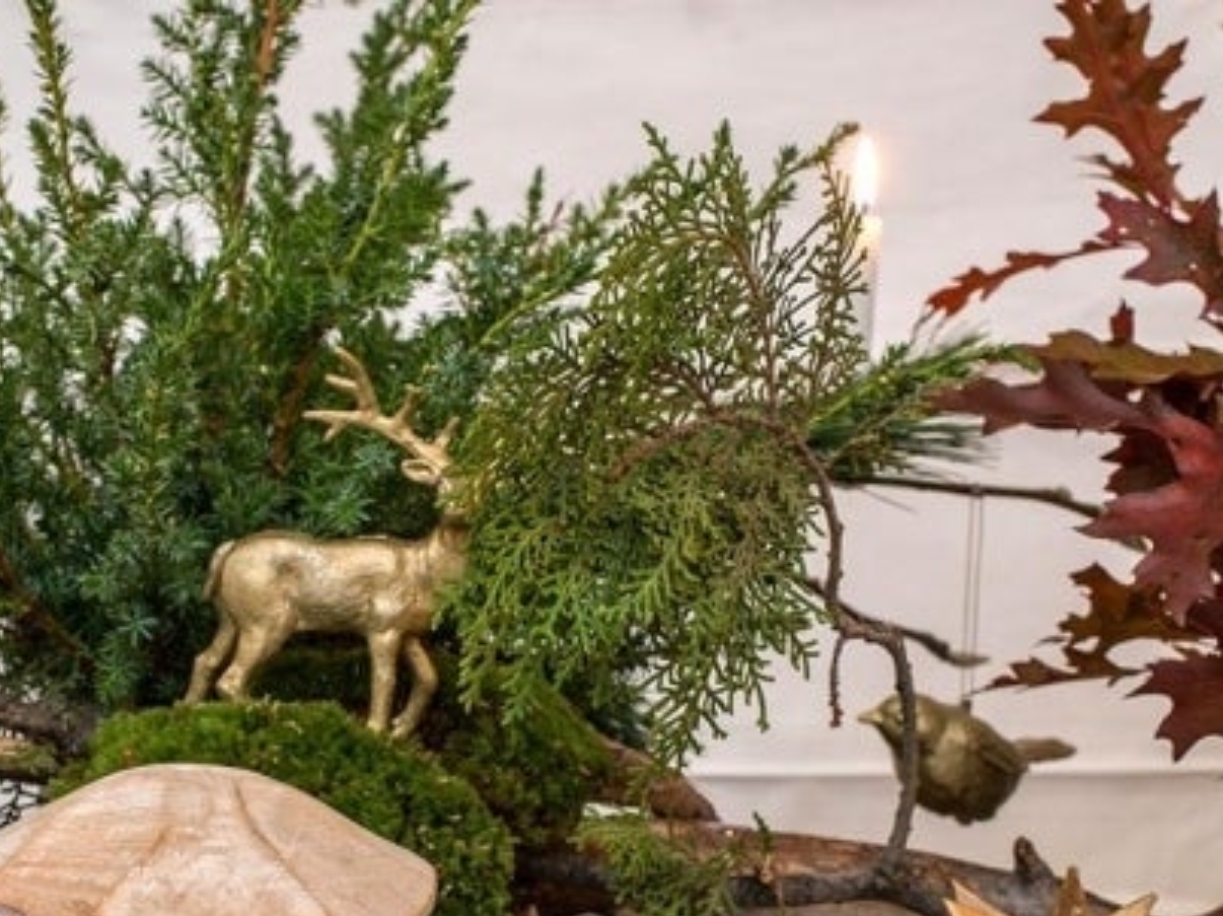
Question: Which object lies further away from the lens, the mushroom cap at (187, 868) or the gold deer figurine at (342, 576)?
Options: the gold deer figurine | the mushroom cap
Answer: the gold deer figurine

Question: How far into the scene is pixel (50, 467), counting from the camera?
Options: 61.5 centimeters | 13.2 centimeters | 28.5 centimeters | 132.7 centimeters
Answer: 132.7 centimeters

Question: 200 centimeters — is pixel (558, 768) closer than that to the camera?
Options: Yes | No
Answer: Yes

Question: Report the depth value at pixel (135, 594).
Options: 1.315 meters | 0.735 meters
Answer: 1.315 meters

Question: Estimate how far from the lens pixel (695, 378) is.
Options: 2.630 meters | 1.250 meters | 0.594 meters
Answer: 1.250 meters

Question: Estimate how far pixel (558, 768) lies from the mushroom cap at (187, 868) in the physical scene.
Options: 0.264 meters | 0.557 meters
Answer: 0.264 meters

